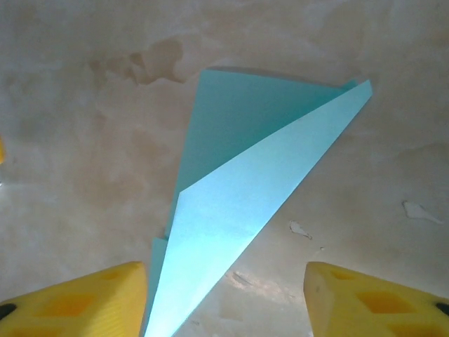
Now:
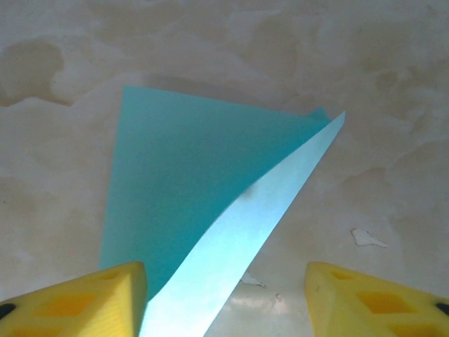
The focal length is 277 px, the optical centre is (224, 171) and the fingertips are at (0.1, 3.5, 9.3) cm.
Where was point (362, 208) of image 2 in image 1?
[417, 182]
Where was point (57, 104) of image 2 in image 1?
[175, 82]
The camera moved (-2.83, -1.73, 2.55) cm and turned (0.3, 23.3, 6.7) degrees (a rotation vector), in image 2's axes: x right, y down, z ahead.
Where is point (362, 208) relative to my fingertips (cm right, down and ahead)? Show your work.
Match in image 1: (417, 182)
Lens distortion: small
Corrected for the turn = (417, 182) rotated by (-0.3, -23.3, -6.7) degrees = (281, 169)
Shift in x = 281 - 362 = -81 px
Pixels from centre = 281 - 224 = 57 px
Depth = (focal length × move right - pixels from centre × move ahead) / shift = (277 × (-2.83) - 57 × 2.55) / (-81) = (-783.91 - 145.35) / (-81) = -929.26 / (-81) = 11.5 cm
Right of the camera = (x - centre x) × depth / focal length = (362 - 224) × 11.5 / 277 = 5.7 cm
Down from the camera = (y - centre y) × depth / focal length = (208 - 171) × 11.5 / 277 = 1.5 cm
Offset = (right, down, depth) - fingertips = (5.7, 1.5, 11.5) - (0.1, 3.5, 9.3) = (5.6, -2.0, 2.2) cm
If I closed now, would that point be between the fingertips? no
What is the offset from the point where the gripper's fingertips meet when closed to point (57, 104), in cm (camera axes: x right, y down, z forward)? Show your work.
Match in image 1: (175, 82)
Lens distortion: small, but there's too little parallax to triangulate reliably
Depth by eye ≈ 11.4 cm
Right of the camera = (x - centre x) × depth / focal length = (57 - 224) × 11.4 / 277 = -6.9 cm
Down from the camera = (y - centre y) × depth / focal length = (104 - 171) × 11.4 / 277 = -2.8 cm
Offset = (right, down, depth) - fingertips = (-6.9, -2.8, 11.4) - (0.1, 3.5, 9.3) = (-7.0, -6.3, 2.1) cm
If I closed now, would that point be between the fingertips? no
